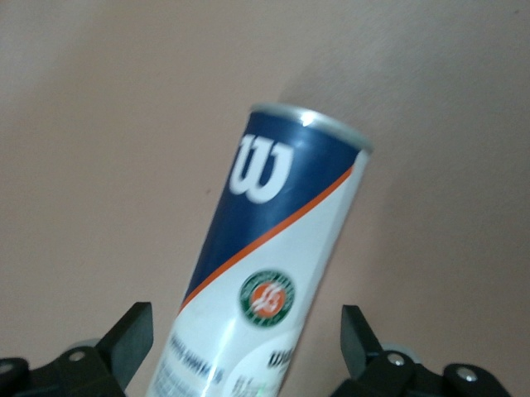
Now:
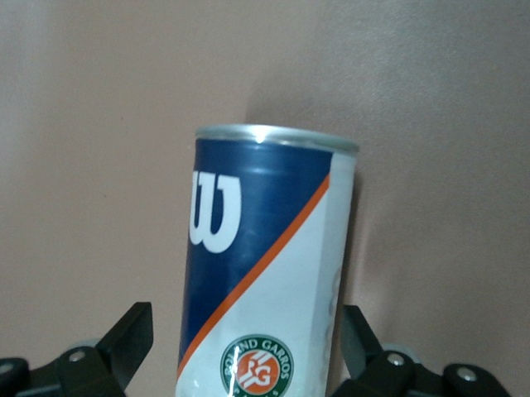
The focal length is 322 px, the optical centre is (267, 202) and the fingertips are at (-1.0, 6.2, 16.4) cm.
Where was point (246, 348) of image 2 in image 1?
[265, 279]
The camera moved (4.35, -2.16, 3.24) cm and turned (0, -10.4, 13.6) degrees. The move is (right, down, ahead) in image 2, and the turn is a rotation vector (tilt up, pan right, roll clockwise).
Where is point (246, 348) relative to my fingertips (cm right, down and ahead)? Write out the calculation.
Match in image 1: (265, 279)
Lens distortion: small
Corrected for the turn = (265, 279) rotated by (0, 10.4, -13.6) degrees = (342, 272)
Disparity in x = 342 − 246 = 96 px
Pixels from centre = 342 − 267 = 75 px
Depth = (focal length × move right − pixels from centre × move ahead) / disparity = (322 × 4.35 − 75 × 3.24) / 96 = (1400.7 − 243) / 96 = 1157.7 / 96 = 12.1 cm
Right of the camera = (x − centre x) × depth / focal length = (246 − 267) × 12.1 / 322 = -0.8 cm
Down from the camera = (y − centre y) × depth / focal length = (348 − 202) × 12.1 / 322 = 5.5 cm
From the fingertips = (right, down, depth) − fingertips = (-0.8, 5.5, 12.1) − (-1.0, 6.2, 16.4) = (0.2, -0.7, -4.3) cm
If I closed now, would that point be between the fingertips? maybe
